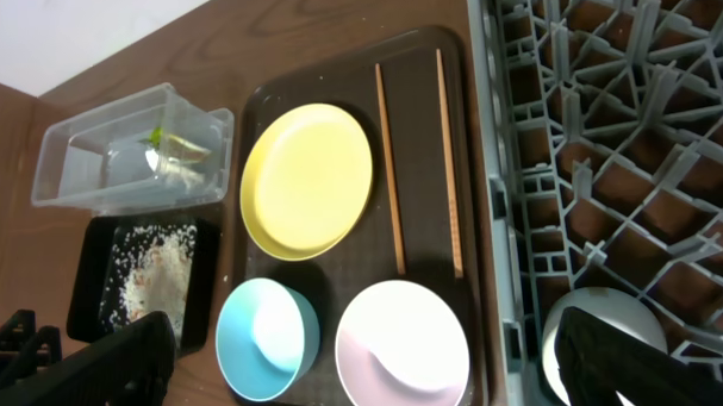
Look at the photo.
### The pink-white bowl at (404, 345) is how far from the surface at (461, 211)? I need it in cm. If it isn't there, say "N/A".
13.6 cm

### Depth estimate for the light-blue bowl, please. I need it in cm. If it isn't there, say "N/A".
43.9 cm

